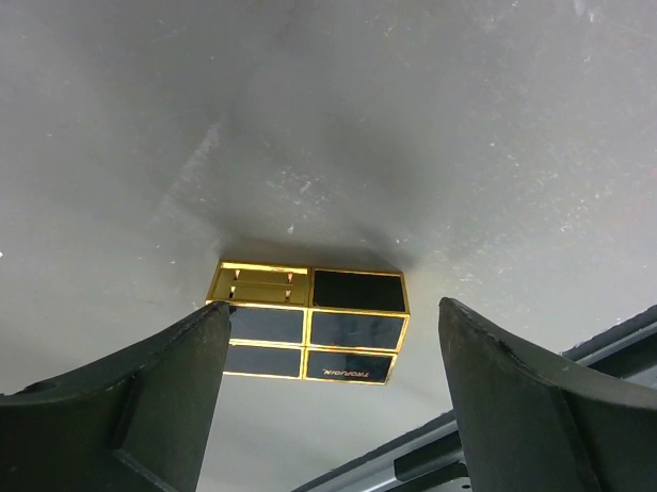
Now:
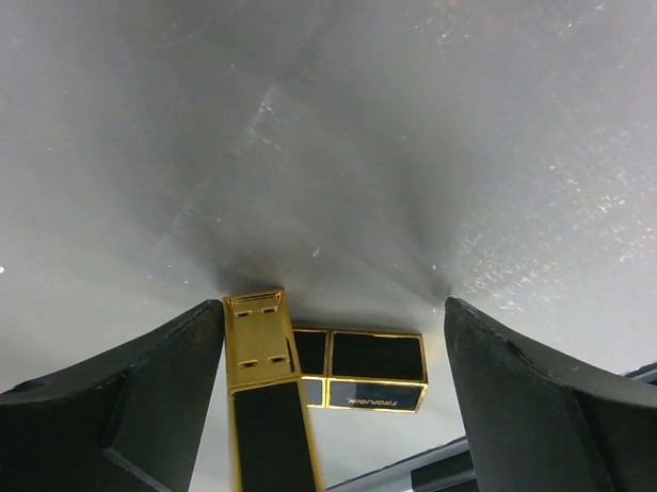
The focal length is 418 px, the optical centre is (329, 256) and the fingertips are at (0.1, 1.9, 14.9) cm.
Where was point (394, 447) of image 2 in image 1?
[374, 430]
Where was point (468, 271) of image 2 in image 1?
[429, 244]
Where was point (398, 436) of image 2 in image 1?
[377, 416]
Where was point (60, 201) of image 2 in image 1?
[57, 185]
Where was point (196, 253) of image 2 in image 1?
[184, 231]
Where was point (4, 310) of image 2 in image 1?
[1, 296]
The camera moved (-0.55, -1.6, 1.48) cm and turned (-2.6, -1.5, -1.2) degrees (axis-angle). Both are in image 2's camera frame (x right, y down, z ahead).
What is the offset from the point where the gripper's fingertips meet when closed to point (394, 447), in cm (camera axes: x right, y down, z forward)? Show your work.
Match in image 1: (374, 430)
Lens distortion: small
Without the rotation = (374, 430) rotated by (2.6, 1.5, 1.2) degrees = (381, 410)
Parallax in y = 410 − 447 = -37 px
Pixels from centre = 410 − 256 = 154 px
Depth = (focal length × move down − pixels from centre × move ahead) ÷ parallax = (418 × (-1.6) − 154 × 1.48) ÷ (-37) = (-668.8 − 227.92) ÷ (-37) = -896.72 ÷ (-37) = 24.2 cm
Right of the camera = (x − centre x) × depth ÷ focal length = (394 − 329) × 24.2 ÷ 418 = 3.8 cm
Down from the camera = (y − centre y) × depth ÷ focal length = (447 − 256) × 24.2 ÷ 418 = 11.1 cm
From the fingertips = (right, down, depth) − fingertips = (3.8, 11.1, 24.2) − (0.1, 1.9, 14.9) = (3.7, 9.2, 9.3) cm
Would closing now pinch that exact spot? no
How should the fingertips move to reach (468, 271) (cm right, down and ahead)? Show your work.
Match in image 1: (429, 244)
Lens distortion: small
Without the rotation = (429, 244) rotated by (2.6, 1.5, 1.2) degrees = (441, 227)
Parallax in y = 227 − 271 = -44 px
Pixels from centre = 227 − 256 = -29 px
Depth = (focal length × move down − pixels from centre × move ahead) ÷ parallax = (418 × (-1.6) − (-29) × 1.48) ÷ (-44) = (-668.8 − (-42.92)) ÷ (-44) = -625.88 ÷ (-44) = 14.2 cm
Right of the camera = (x − centre x) × depth ÷ focal length = (468 − 329) × 14.2 ÷ 418 = 4.7 cm
Down from the camera = (y − centre y) × depth ÷ focal length = (271 − 256) × 14.2 ÷ 418 = 0.5 cm
From the fingertips = (right, down, depth) − fingertips = (4.7, 0.5, 14.2) − (0.1, 1.9, 14.9) = (4.6, -1.4, -0.7) cm
Would closing now pinch that exact spot? maybe
